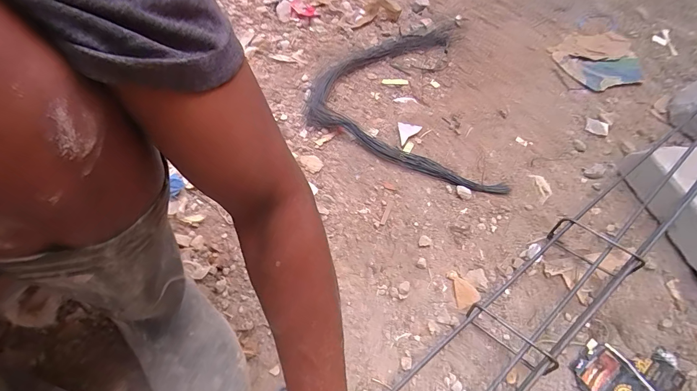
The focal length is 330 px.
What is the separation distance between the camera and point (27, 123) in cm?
12.9

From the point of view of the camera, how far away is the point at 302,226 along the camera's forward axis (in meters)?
0.264

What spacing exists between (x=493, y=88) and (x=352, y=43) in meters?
0.345

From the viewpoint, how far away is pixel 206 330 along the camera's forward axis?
450mm

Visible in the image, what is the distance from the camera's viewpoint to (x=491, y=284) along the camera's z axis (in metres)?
0.528

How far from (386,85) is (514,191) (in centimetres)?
34.8

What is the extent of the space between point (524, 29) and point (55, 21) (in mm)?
894

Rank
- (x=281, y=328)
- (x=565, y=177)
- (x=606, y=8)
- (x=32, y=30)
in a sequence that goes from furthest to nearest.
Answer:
(x=606, y=8), (x=565, y=177), (x=281, y=328), (x=32, y=30)

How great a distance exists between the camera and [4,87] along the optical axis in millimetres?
122

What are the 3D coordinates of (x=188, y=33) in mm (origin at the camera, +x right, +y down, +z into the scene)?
(-81, -81, 167)

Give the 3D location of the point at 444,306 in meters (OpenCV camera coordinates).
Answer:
(0.149, 0.172, 0.516)

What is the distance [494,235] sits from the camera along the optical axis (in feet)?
1.879

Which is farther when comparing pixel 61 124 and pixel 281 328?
pixel 281 328

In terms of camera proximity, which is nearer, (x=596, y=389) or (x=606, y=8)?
(x=596, y=389)

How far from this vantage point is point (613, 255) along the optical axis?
541 millimetres

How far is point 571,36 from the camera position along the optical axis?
0.731 meters

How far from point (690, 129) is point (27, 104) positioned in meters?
0.879

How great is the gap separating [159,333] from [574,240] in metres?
0.629

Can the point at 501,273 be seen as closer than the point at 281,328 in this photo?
No

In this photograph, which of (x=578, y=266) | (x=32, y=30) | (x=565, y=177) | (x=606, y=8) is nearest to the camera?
(x=32, y=30)

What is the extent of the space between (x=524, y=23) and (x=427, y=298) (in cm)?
68.7

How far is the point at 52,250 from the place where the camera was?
198 millimetres

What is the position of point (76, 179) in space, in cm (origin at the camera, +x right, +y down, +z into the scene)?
(-12.5, -0.7, 15.3)
